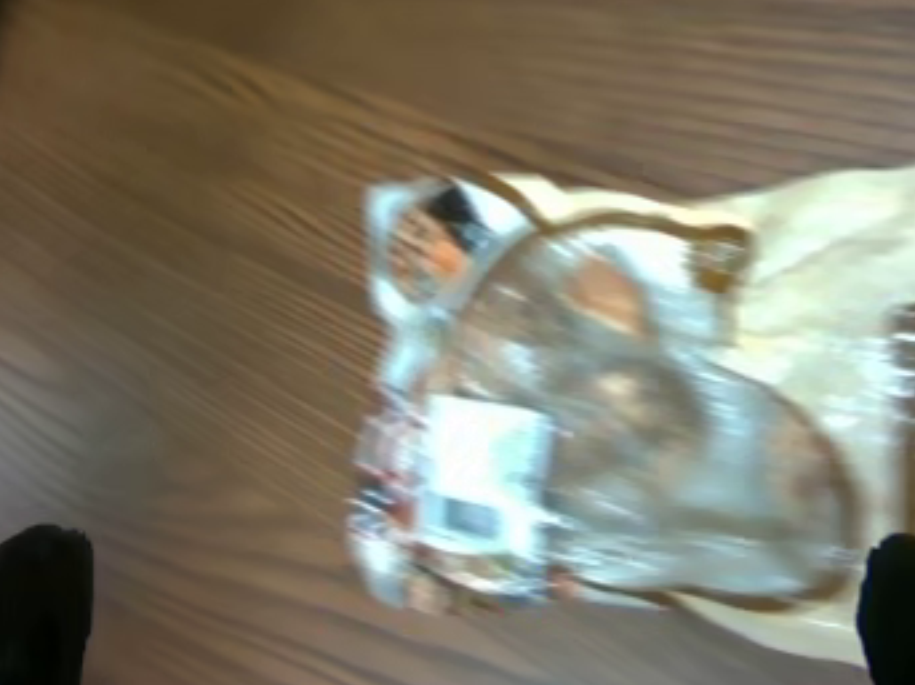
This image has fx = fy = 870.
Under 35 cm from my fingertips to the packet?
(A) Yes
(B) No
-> (A)
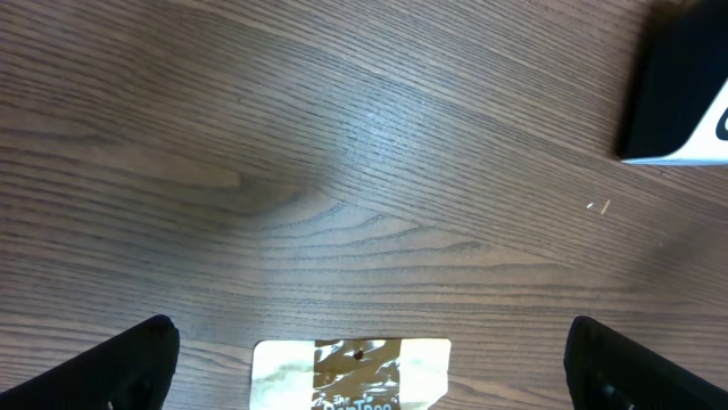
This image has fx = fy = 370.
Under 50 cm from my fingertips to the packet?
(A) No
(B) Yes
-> (B)
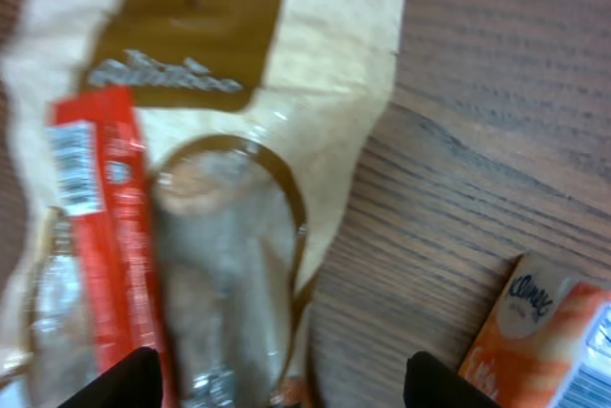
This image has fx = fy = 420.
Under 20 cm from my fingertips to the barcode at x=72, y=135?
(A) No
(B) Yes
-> (B)
